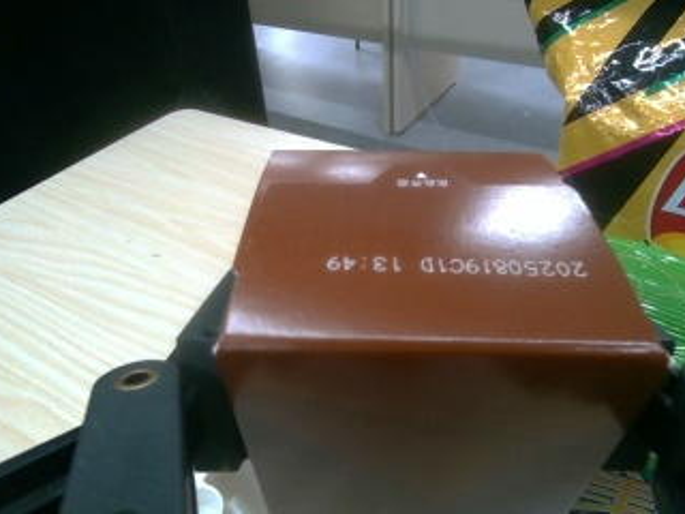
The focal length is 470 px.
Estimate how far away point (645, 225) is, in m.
0.131
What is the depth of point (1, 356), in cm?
29.3
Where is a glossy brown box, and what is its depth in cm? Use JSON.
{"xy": [442, 356], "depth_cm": 6.3}
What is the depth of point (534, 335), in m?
0.064
